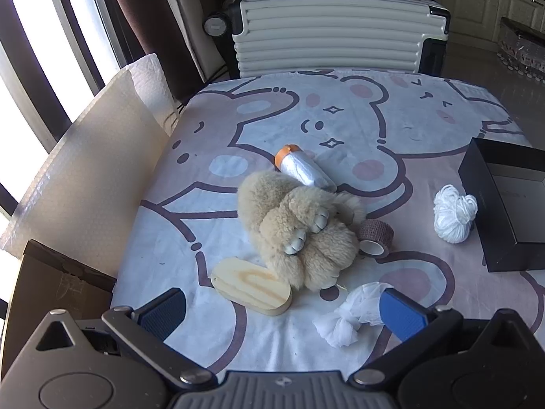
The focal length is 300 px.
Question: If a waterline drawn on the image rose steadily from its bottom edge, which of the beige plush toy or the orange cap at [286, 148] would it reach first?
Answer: the beige plush toy

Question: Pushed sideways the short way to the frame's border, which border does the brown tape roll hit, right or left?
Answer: right

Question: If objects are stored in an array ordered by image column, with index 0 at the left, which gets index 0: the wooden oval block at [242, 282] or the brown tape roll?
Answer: the wooden oval block

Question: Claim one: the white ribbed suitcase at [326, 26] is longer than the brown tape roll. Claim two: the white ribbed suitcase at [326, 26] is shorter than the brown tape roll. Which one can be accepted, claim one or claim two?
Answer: claim one

